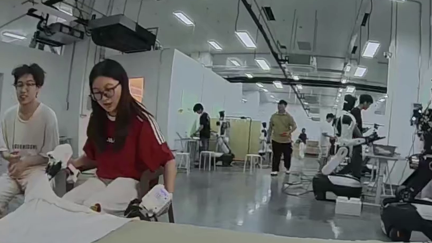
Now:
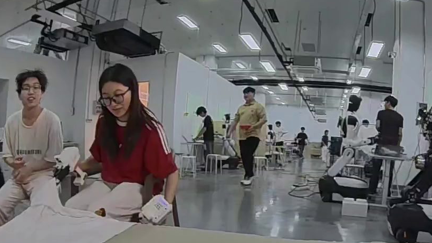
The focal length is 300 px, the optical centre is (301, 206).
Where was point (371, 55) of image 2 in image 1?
[366, 55]
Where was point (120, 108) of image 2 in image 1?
[110, 102]
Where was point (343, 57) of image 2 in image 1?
[339, 56]
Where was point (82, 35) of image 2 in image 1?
[78, 30]
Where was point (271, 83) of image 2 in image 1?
[266, 81]
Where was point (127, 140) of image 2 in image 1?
[117, 135]
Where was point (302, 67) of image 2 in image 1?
[297, 66]
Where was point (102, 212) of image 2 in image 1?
[97, 207]
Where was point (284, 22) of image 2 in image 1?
[280, 21]
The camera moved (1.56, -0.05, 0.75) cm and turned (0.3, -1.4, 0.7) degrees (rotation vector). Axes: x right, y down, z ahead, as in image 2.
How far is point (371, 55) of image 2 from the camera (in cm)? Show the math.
Same point in image 1: (366, 55)
Lens distortion: too large to triangulate
Depth ≈ 656.6 cm
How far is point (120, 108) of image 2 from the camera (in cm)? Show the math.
Same point in image 1: (110, 102)
Lens distortion: too large to triangulate
Depth ≈ 123.8 cm
